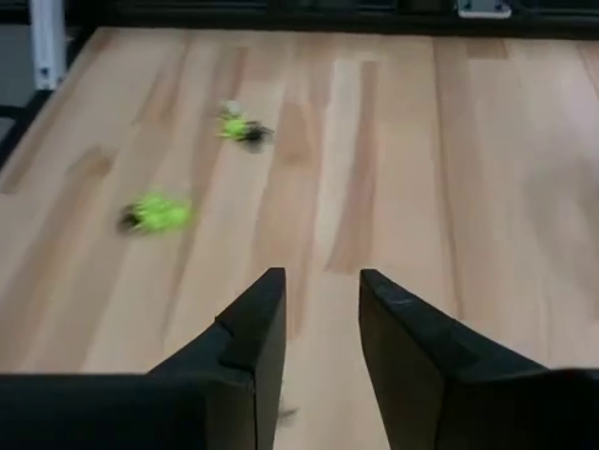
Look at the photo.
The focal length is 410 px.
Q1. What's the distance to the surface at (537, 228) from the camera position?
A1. I'd say 29.3 centimeters.

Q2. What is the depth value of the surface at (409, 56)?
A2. Looks like 40.5 centimeters.

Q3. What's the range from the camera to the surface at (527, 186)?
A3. Its depth is about 31.3 centimeters.

